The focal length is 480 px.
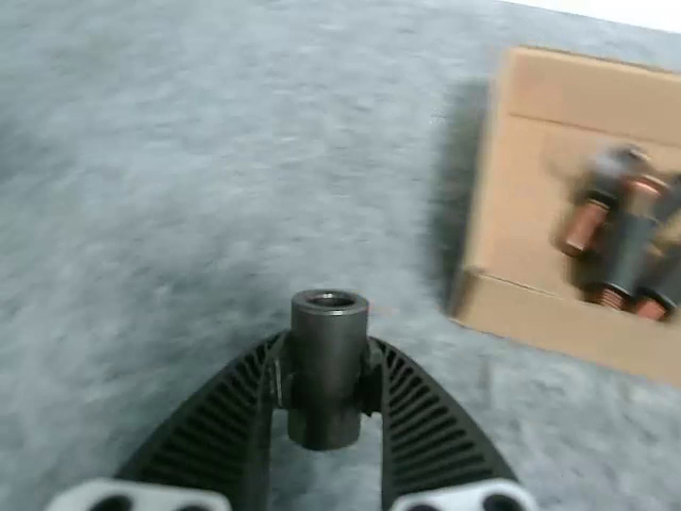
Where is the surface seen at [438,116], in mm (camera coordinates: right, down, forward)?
(51, -84, 288)

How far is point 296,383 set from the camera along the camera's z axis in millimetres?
116

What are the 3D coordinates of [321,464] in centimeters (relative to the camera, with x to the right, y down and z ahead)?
(-1.1, 7.3, 16.8)

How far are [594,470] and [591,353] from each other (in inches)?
1.66

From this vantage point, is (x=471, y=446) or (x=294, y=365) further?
(x=294, y=365)

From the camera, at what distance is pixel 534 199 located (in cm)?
24.7

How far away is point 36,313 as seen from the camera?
20.2 centimetres

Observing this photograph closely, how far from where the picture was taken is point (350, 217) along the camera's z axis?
237 millimetres

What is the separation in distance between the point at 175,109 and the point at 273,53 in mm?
81

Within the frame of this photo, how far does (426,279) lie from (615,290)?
78 mm

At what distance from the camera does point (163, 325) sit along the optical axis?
200mm

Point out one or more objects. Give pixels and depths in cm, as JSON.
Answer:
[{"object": "cardboard box", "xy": [532, 160], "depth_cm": 26.5}, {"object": "dark sleeve", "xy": [328, 363], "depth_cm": 11.2}]

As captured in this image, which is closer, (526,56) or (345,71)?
(526,56)

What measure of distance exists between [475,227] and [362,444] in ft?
0.295

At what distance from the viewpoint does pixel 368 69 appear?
1.037ft

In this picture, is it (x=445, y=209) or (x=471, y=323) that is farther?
(x=445, y=209)

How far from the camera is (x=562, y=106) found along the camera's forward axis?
10.80 inches

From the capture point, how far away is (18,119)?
10.86 inches
